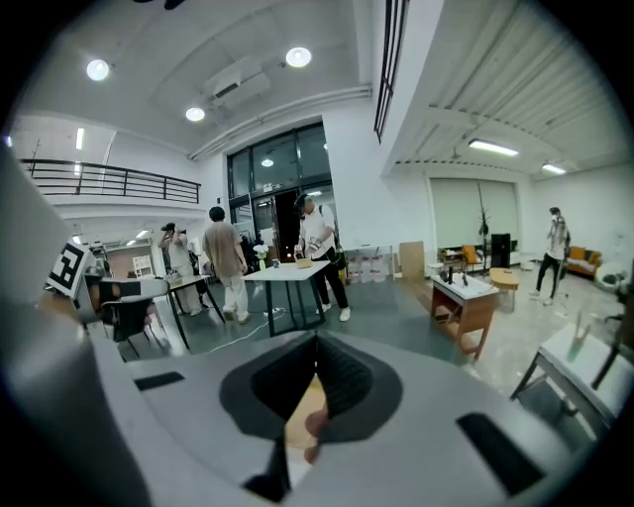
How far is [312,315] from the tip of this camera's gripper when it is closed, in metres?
1.975

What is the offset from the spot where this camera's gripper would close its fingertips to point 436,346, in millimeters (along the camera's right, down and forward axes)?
(1055, 746, 903)

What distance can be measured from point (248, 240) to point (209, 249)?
2.459 metres

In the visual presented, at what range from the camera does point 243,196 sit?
13.674ft

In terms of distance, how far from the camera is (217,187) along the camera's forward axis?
13.275 ft

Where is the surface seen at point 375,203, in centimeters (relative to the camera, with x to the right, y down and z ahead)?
(133.7, -124.3, 326.8)

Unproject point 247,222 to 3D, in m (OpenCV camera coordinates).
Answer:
(-2.194, -1.051, 4.271)

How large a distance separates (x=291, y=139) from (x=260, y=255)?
4.205 m

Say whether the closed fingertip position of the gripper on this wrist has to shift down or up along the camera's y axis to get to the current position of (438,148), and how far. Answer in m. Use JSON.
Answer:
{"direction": "up", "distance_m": 2.211}

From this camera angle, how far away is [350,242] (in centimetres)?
349.0

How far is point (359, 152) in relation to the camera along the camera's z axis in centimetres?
316.7

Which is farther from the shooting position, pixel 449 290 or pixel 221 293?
pixel 221 293

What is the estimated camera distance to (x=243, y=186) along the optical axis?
13.974ft

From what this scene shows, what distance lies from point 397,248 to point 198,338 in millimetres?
4051

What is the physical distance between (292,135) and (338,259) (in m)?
4.273

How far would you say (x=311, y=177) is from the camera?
371.2 centimetres

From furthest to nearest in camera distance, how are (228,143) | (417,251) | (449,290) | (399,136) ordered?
(228,143) → (417,251) → (399,136) → (449,290)

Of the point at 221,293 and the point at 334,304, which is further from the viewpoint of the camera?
the point at 221,293

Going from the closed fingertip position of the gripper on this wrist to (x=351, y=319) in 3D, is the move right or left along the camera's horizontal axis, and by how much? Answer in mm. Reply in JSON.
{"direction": "right", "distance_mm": 405}

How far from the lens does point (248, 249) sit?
13.096 ft

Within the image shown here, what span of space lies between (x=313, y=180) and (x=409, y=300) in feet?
11.504

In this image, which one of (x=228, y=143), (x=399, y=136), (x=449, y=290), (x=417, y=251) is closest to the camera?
(x=449, y=290)

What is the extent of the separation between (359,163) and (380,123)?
108.5cm

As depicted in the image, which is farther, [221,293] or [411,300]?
[221,293]

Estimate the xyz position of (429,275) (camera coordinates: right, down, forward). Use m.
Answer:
(2.703, 0.470, 3.158)

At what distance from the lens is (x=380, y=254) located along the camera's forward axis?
3.042 m

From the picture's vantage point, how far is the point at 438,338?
109.4 centimetres
